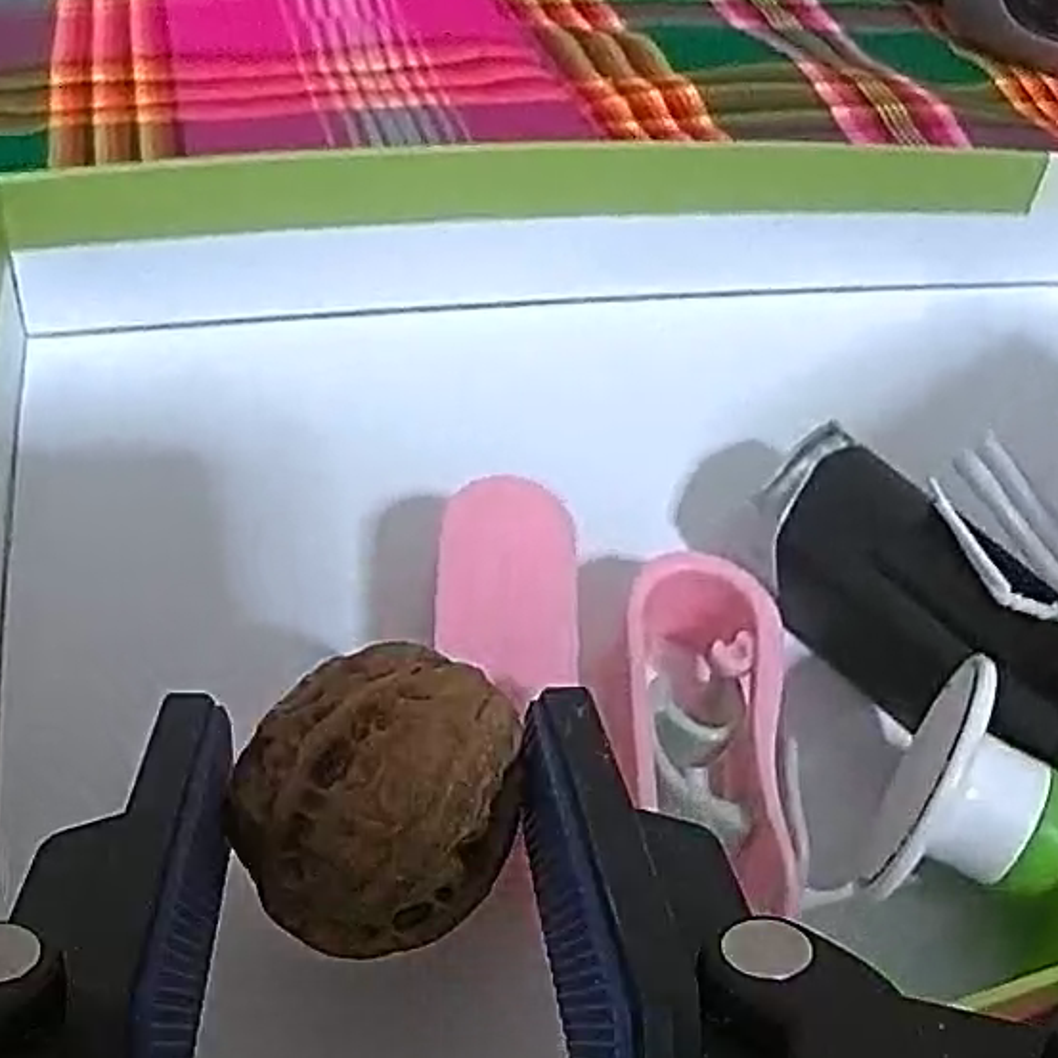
1. With the wrist camera held in place, toward which side should the box seen at 230,391 be moved to centre it horizontally in the image?
right
2. Fingers open to 3 in. Is the walnut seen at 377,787 too wide for them? (yes/no)
no
3. Along the camera's depth axis, is the walnut farther or closer than the box seen at 230,391?
closer
4. In the image, to move the walnut to the box seen at 230,391, is the direction down or up?
up
